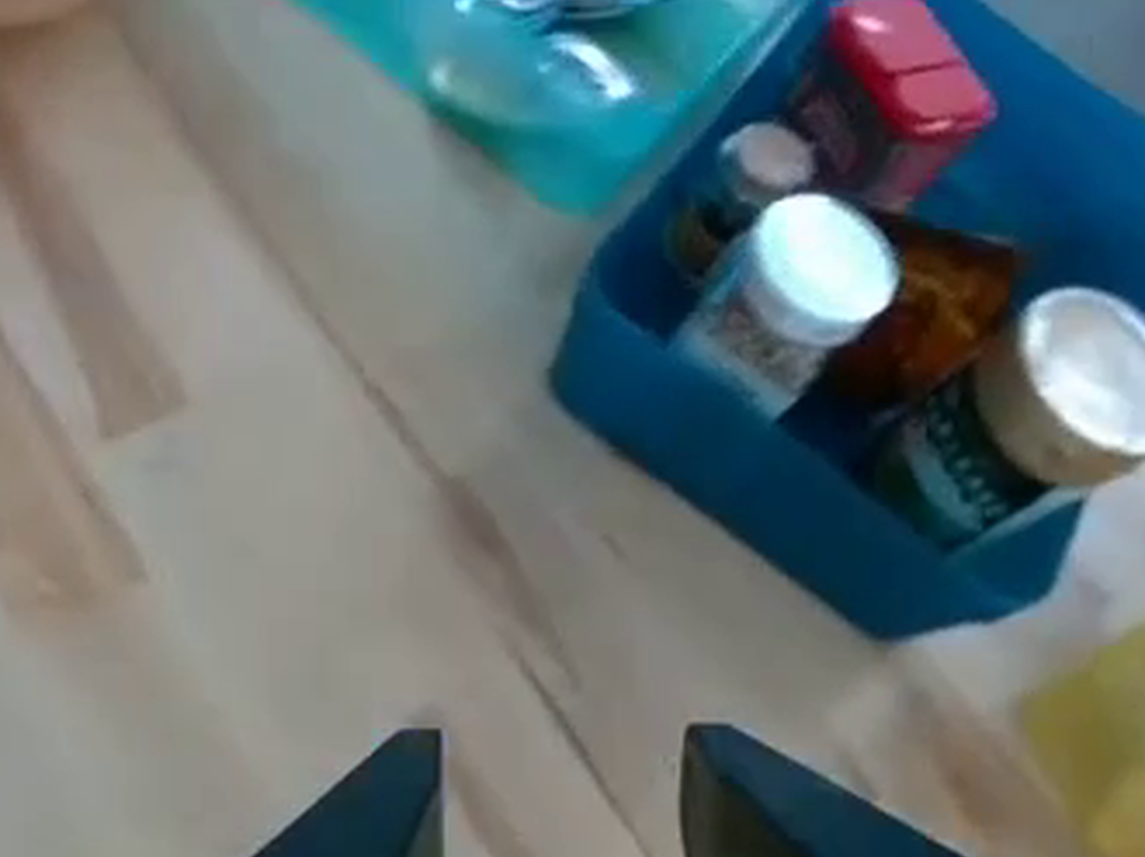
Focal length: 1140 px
For someone facing the camera, would it be right to tell them the white-capped jar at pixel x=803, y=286 is on their left compared to the tan lid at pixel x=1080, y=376?
no
To retreat from the tan lid, should a gripper at the image's centre head left or right in the picture?
left
Is there more horizontal room between the blue bin at pixel x=1073, y=182 and the left edge of the photo than between it and the right edge?
yes
